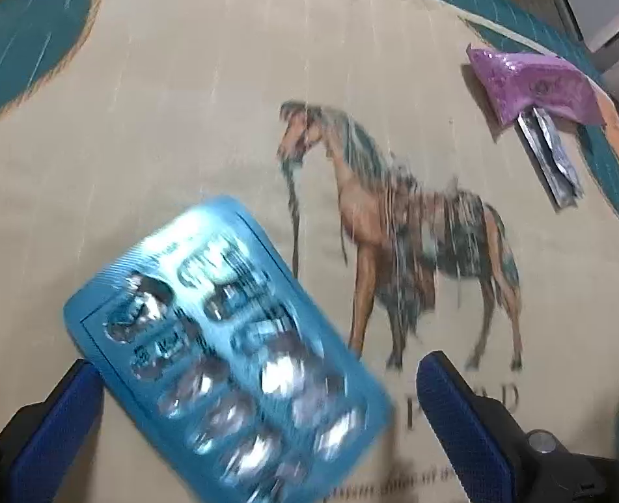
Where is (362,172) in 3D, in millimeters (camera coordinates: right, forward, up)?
(21, 156, 31)

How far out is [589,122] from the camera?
20.9 cm

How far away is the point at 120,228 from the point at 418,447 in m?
0.130

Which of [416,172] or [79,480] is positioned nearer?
[79,480]

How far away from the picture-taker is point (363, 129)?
0.530 feet

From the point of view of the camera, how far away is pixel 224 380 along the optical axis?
10.9 cm

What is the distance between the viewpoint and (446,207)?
0.542 feet

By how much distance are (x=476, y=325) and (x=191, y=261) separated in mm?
115

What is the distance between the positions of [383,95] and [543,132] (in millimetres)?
104

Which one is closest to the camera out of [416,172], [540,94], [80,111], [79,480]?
[79,480]

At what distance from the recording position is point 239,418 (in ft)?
0.351

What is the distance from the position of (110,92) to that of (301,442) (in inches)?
5.48

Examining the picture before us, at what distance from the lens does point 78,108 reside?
12.2 cm

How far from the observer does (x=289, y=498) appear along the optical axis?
105 millimetres

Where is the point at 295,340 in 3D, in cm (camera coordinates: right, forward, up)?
(-0.4, 12.0, -2.7)

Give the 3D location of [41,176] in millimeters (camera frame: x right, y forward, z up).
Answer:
(-90, 112, 26)

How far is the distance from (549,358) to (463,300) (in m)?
0.063

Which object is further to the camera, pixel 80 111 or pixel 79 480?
pixel 80 111

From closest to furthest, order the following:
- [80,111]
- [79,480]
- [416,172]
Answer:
[79,480] → [80,111] → [416,172]

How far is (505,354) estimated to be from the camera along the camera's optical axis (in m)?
0.156

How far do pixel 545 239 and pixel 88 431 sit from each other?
0.216 m

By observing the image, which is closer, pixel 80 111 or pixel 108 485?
pixel 108 485

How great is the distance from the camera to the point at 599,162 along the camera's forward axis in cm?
22.0
